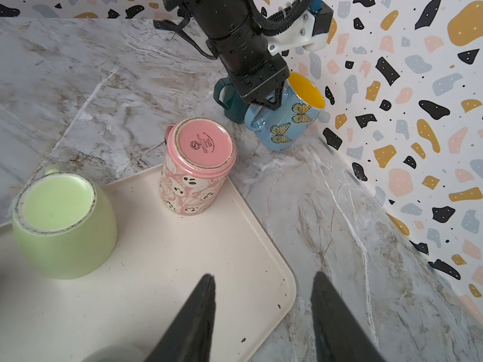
Hit the pale green mug @ 64,218 sideways toward the nearest side edge of the frame. Which way is that, right or left?
left
To guide a person at the camera from the dark green mug @ 235,107 to the pale green mug @ 64,218, do I say go left or right?
left
